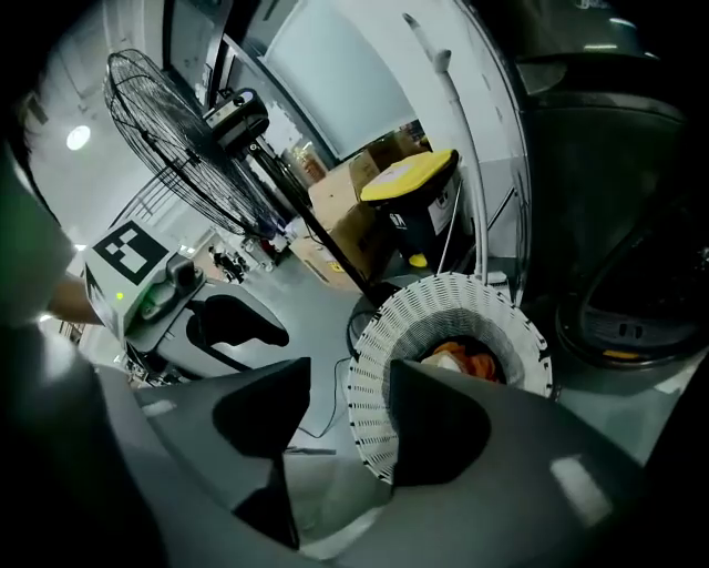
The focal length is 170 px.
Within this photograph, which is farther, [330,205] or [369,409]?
[330,205]

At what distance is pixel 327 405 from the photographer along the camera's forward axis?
708 millimetres

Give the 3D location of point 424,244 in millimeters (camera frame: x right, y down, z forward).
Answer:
(355, -175, 756)

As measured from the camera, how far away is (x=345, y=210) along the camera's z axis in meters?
0.93

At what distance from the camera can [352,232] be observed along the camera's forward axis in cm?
92.6

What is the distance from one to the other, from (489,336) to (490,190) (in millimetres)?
533

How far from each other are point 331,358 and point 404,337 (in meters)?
0.56

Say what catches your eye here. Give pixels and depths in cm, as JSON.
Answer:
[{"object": "basket", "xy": [465, 301], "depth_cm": 39.4}]

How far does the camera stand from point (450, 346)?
512 mm

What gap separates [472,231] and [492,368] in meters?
0.78

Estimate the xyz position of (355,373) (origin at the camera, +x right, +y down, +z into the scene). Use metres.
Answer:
(0.009, 0.213, 0.357)

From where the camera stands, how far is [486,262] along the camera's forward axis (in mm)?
428

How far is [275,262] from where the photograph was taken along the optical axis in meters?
2.97

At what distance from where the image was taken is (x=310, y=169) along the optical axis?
1.08 metres

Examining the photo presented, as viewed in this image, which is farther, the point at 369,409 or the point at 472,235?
the point at 472,235

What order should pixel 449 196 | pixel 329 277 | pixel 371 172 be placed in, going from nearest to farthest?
pixel 449 196 → pixel 371 172 → pixel 329 277

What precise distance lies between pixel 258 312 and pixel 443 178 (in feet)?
2.50

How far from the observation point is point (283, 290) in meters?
1.94
